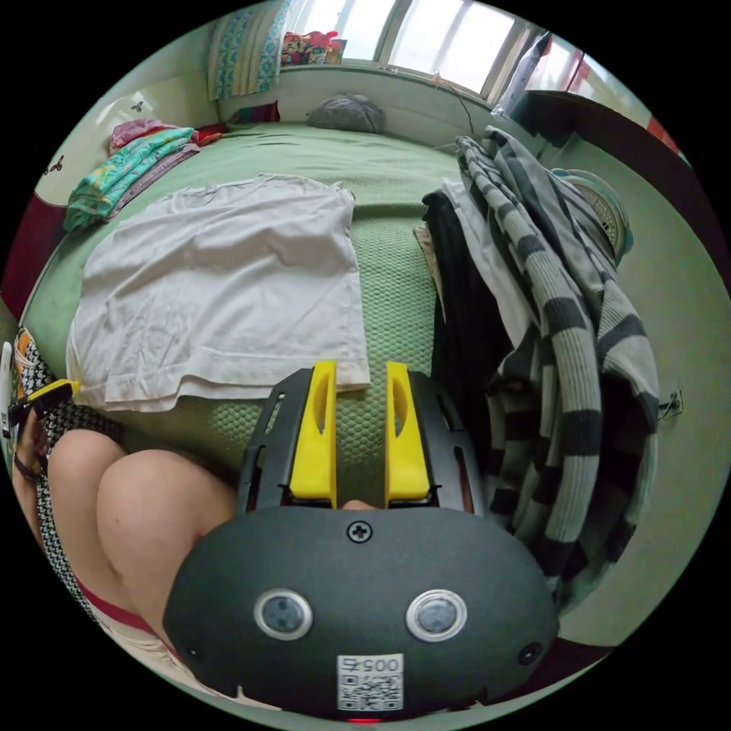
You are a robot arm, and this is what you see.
Query: Is point [189, 392] less than 30 centimeters away from where the picture was taken?
[A] Yes [B] No
Result: A
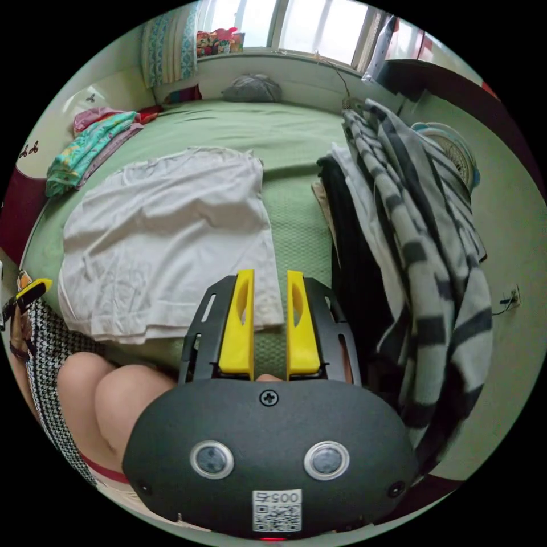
Query: Is point [288, 247] less than 10 centimeters away from where the picture was taken?
[A] Yes [B] No
Result: B
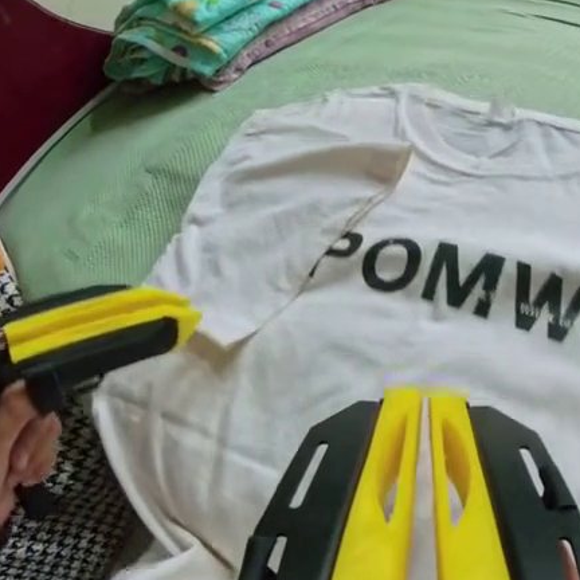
Query: Is point [157, 259] less than 18 centimeters away from where the picture was taken?
[A] Yes [B] No
Result: B
